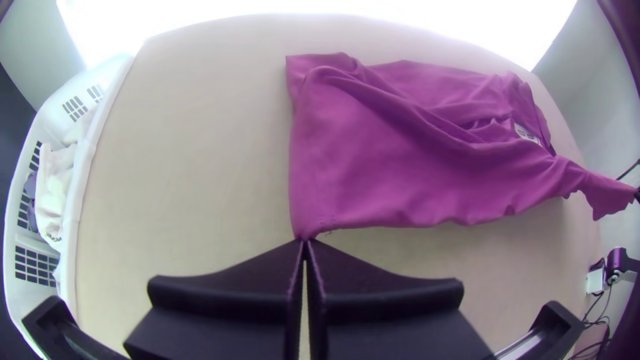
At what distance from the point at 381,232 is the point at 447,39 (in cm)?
49.1

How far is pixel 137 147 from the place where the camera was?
0.21m

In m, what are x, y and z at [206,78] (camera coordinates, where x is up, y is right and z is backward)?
(0.140, -0.128, -0.260)

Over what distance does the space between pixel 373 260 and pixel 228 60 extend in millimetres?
305

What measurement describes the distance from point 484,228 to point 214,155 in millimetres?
306

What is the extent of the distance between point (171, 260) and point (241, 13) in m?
0.43

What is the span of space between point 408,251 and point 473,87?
0.980ft

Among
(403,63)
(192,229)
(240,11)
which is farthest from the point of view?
(240,11)

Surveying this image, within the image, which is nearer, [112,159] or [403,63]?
[112,159]

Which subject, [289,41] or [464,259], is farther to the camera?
[289,41]

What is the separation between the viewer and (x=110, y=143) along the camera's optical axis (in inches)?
8.49

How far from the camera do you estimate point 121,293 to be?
152 millimetres

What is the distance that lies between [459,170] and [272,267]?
23.1 centimetres

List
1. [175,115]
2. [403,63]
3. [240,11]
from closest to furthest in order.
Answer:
1. [175,115]
2. [403,63]
3. [240,11]

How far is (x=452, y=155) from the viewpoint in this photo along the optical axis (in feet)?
0.67

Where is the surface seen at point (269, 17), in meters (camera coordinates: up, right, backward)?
(0.302, -0.062, -0.333)

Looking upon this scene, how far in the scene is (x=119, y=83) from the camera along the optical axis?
0.839ft

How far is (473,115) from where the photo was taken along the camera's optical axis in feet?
0.75

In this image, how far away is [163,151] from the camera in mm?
214

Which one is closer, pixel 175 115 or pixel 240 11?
pixel 175 115

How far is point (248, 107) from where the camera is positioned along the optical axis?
24.1 cm

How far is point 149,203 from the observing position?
0.627ft

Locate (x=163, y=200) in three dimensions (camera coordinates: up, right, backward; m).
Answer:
(-0.015, -0.137, -0.193)
